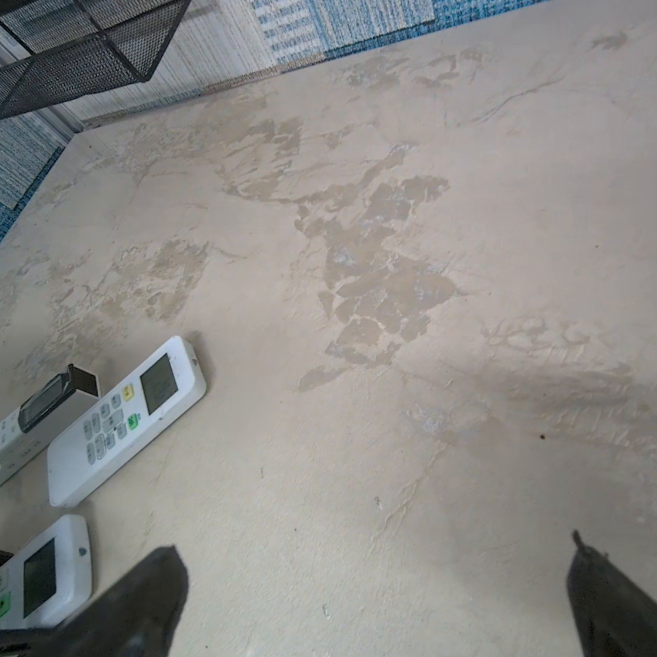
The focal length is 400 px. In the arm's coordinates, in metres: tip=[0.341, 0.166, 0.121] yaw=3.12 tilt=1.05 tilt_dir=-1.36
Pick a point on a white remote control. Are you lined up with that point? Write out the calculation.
White remote control: pixel (162, 388)
Where the gripper would land, going straight down: (455, 586)
Gap right in the image ~ -0.191 m
Gap up in the image ~ 0.116 m
Image right, in the arm's axes = (cos(yaw), sin(yaw)) = (cos(3.12), sin(3.12)) = (-1.000, 0.022)
Image up, in the arm's axes = (-sin(yaw), cos(yaw)) = (-0.022, -1.000)
Move = gap right * image right + gap up * image up = -0.191 * (-1.000, 0.022) + 0.116 * (-0.022, -1.000) = (0.188, -0.120) m
Target = tip + move = (0.341, 0.166) + (0.188, -0.120) = (0.529, 0.046) m
Length of the move = sqrt(0.188**2 + (-0.120)**2) = 0.223 m
Lined up (within 0.02 m)? 0.223 >= 0.02, so no
